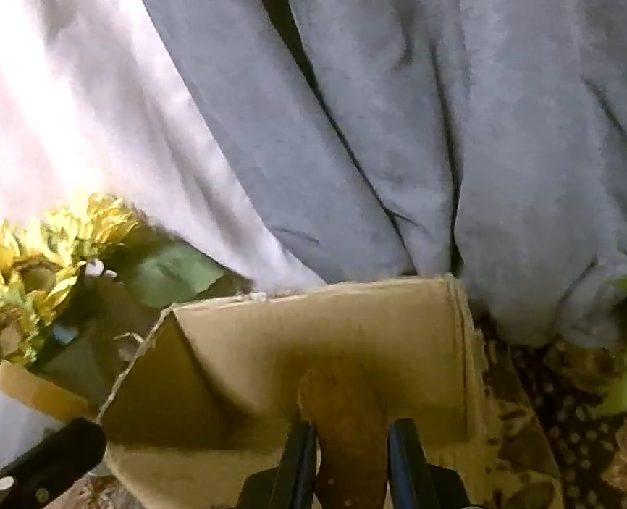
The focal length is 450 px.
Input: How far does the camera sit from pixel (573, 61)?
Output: Roughly 0.234 metres.
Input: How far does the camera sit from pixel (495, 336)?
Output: Roughly 0.425 metres.
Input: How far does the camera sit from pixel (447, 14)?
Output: Roughly 0.290 metres.
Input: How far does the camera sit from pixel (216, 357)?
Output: Roughly 0.372 metres.
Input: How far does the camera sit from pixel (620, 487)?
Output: Roughly 0.249 metres.
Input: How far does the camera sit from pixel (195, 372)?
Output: Roughly 0.375 metres.
